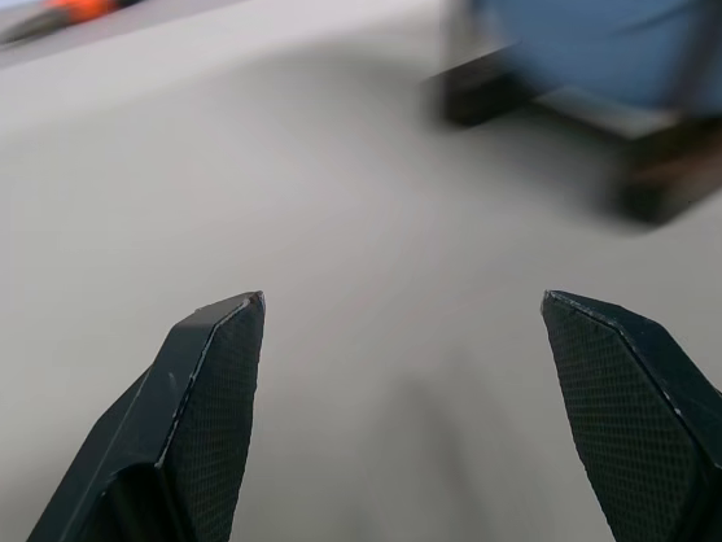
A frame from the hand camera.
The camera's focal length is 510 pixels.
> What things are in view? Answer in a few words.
Gripper fingers, pale surface, blurry blue object with dark supports, orange-and-dark item
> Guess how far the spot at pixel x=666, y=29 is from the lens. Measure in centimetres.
15 cm
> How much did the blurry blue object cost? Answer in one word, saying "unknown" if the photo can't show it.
Unknown
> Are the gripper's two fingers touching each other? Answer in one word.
No
